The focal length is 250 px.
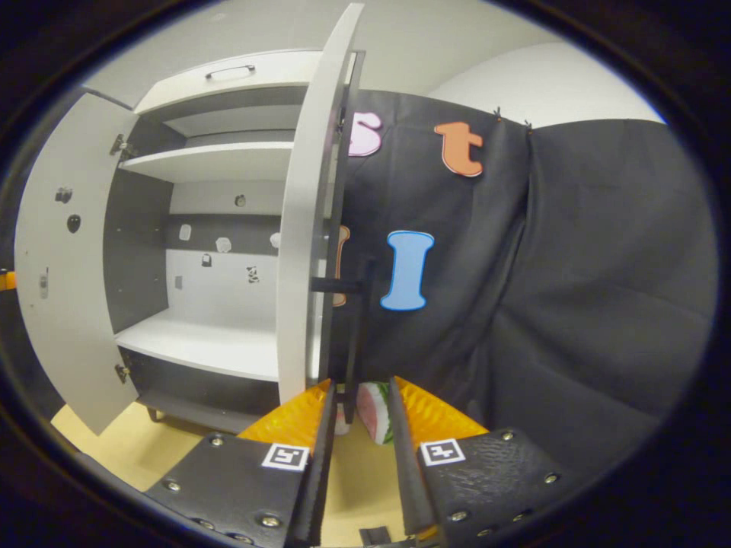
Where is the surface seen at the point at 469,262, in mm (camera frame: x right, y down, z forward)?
(327, -41, 713)

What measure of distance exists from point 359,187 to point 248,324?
52.2 cm

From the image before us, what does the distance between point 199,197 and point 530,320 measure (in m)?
0.986

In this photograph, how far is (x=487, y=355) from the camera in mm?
725

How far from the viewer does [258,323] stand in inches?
20.44

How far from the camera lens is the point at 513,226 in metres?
0.712

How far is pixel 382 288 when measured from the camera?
71.0 cm

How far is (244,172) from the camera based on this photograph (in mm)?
401

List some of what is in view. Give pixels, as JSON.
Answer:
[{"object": "door itself", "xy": [305, 251]}]

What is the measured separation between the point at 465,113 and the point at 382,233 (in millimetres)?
669

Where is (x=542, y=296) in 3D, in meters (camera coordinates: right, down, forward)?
(0.545, 0.073, 0.599)

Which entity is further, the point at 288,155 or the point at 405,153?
the point at 405,153

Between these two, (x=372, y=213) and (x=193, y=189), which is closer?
(x=193, y=189)

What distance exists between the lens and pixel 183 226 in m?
0.445

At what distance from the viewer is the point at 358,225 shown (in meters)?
0.685

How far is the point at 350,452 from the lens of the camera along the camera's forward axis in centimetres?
42.7

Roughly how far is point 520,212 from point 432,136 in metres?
0.424

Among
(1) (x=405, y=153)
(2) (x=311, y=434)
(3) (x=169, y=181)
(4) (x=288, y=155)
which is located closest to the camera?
(2) (x=311, y=434)
